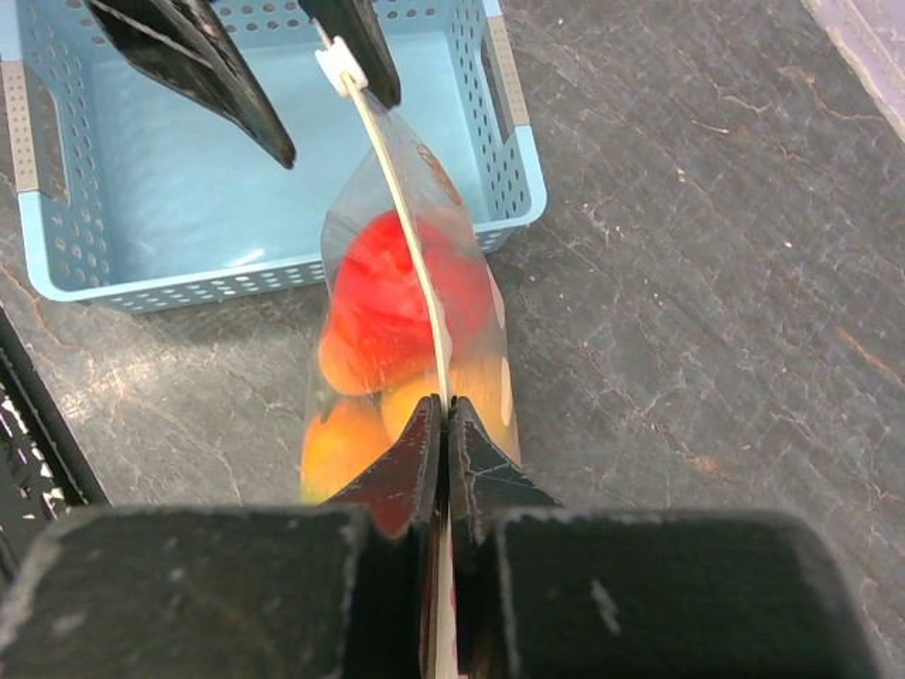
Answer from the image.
the depth move for the light blue slotted plastic basket at (156, 208) to reach the bag at (393, 282), relative to the camera, is closer
The horizontal direction the bag at (393, 282) must move in the image to reach the light blue slotted plastic basket at (156, 208) is left.
With the light blue slotted plastic basket at (156, 208) as the reference, the food at (375, 345) lies to the right in the picture.
the on-screen vertical direction for getting the food at (375, 345) to the light blue slotted plastic basket at (156, 208) is up
the light blue slotted plastic basket at (156, 208) is the destination; in depth from the camera, the food at (375, 345) goes farther
